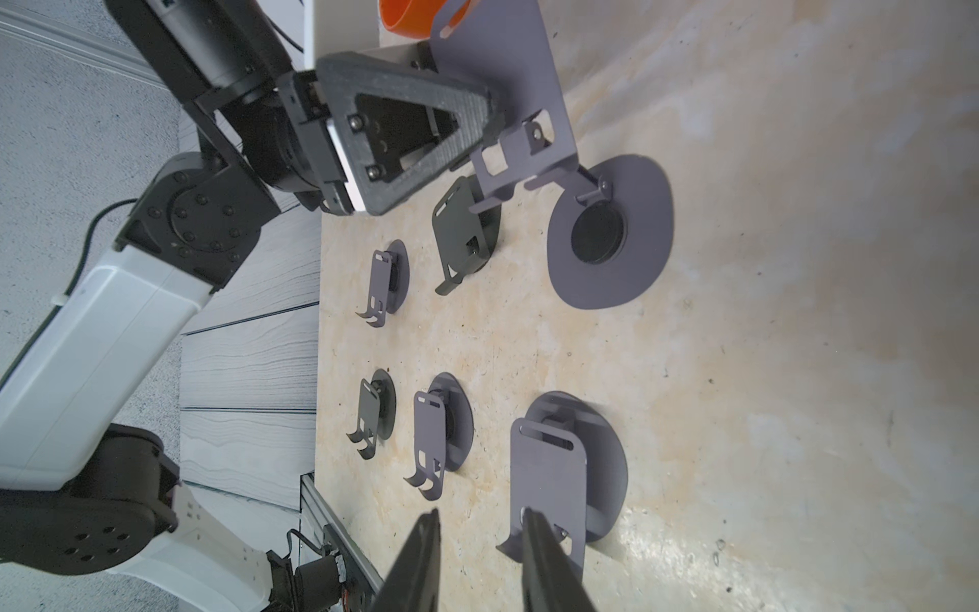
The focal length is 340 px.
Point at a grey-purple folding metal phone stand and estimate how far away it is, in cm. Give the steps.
Position in the image: (569, 470)
Endpoints: (510, 478), (625, 491)
Apparent span = sqrt((625 - 510)^2 + (491 - 478)^2) = 116 px
Physical span ≈ 7.2 cm
Depth = focal length * physical span / apparent span = 340 * 7.2 / 116 = 21.1 cm
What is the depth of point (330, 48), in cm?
16.6
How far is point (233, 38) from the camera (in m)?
0.18
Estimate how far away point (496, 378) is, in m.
0.28
